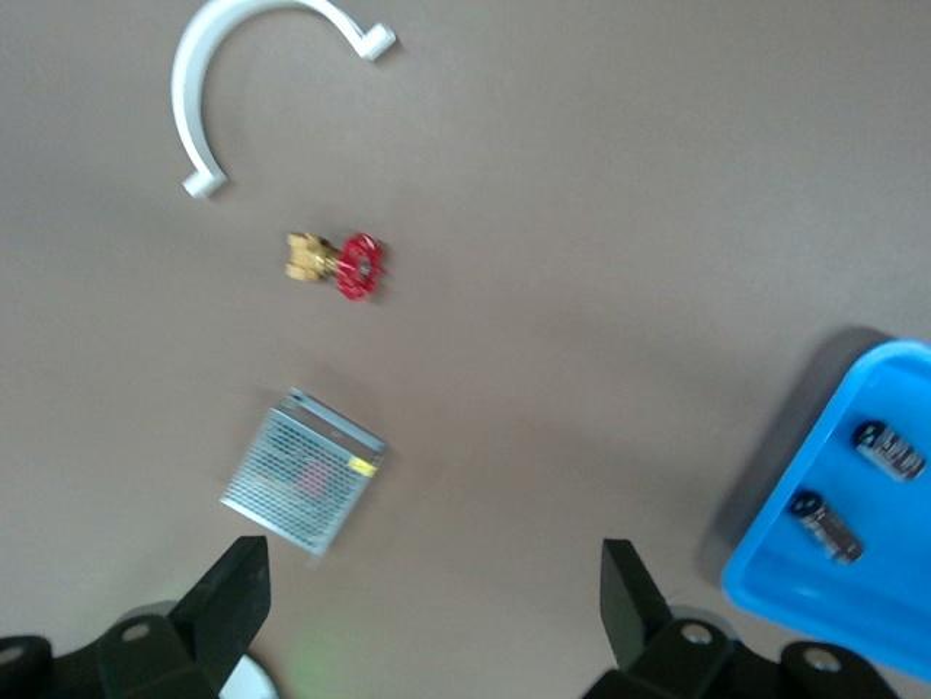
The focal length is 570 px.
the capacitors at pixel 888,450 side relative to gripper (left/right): right
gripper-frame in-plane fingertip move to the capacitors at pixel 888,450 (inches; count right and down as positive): 13.4, 1.5
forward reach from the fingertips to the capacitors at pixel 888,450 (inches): 10.8
